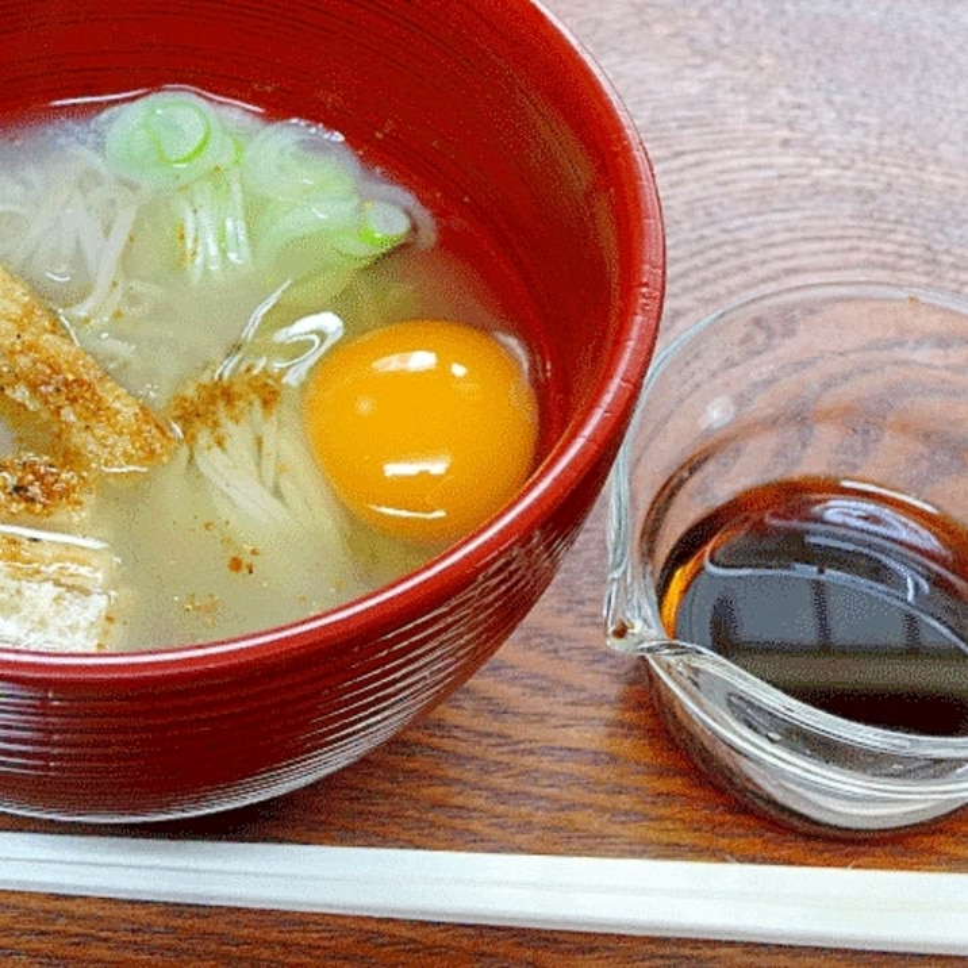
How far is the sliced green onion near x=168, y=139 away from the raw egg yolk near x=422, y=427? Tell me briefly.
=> Roughly 79 mm in a straight line.
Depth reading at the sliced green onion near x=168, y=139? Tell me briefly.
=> Maybe 365 mm.
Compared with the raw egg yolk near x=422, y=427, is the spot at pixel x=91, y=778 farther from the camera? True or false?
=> false
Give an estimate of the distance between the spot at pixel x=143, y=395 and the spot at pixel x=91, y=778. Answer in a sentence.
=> The distance is about 87 mm.
